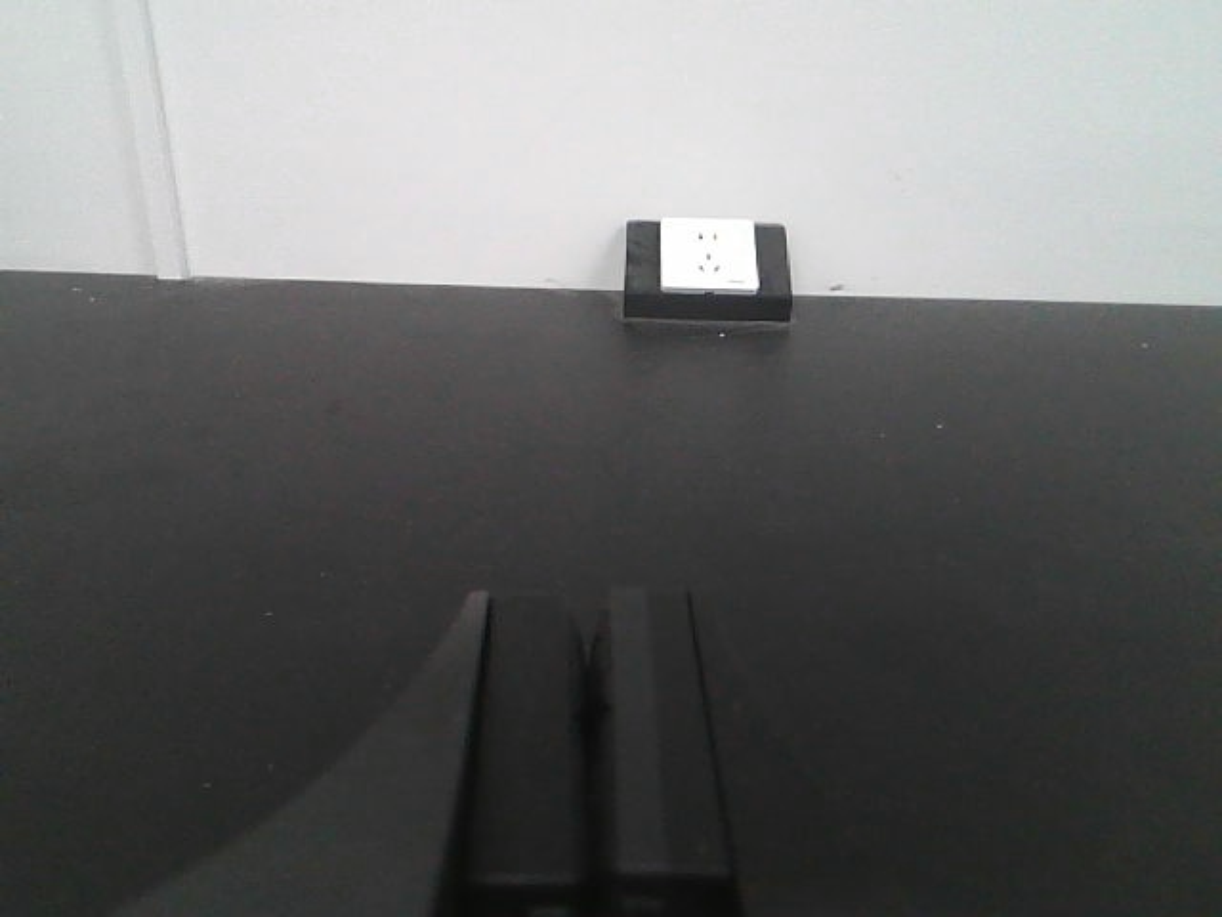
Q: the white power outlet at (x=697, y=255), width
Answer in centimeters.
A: 8.2 cm
